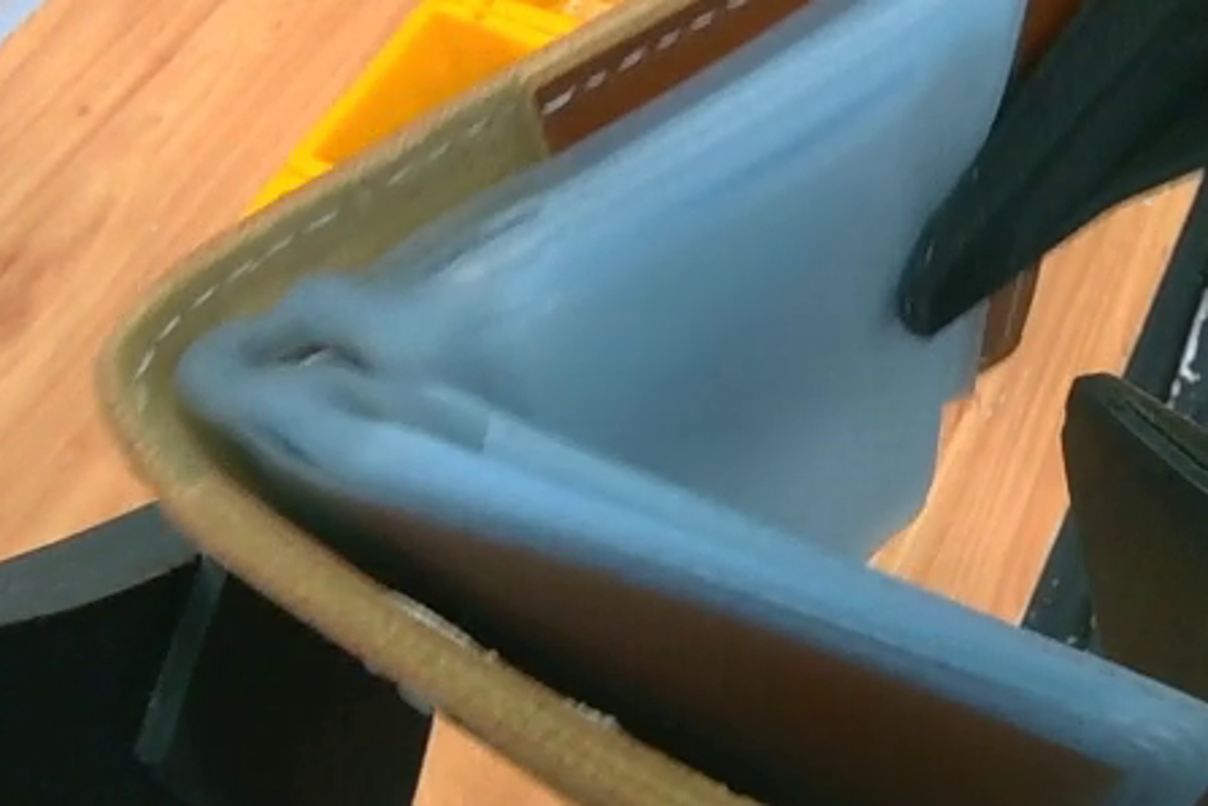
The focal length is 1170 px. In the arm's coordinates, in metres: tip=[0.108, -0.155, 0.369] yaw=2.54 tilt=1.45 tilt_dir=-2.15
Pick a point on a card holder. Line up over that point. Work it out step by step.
Card holder: pixel (679, 309)
Spot straight below the gripper: (892, 792)
Offset right in the picture ~ 0.003 m
Offset up in the picture ~ -0.021 m, after correcting for the viewing angle (in raw pixels, the point is above the landing spot)
Picture right, in the arm's axes = (cos(yaw), sin(yaw)) = (cos(2.54), sin(2.54)) = (-0.824, 0.566)
Picture up, in the arm's axes = (-sin(yaw), cos(yaw)) = (-0.566, -0.824)
Move = offset right * picture right + offset up * picture up = 0.003 * (-0.824, 0.566) + (-0.021) * (-0.566, -0.824) = (0.009, 0.019) m
New position = tip + move = (0.108, -0.155) + (0.009, 0.019) = (0.117, -0.136) m
Distance to move = sqrt(0.009**2 + 0.019**2) = 0.021 m
Lined up before moving (within 0.02 m)? 0.021 >= 0.02, so no
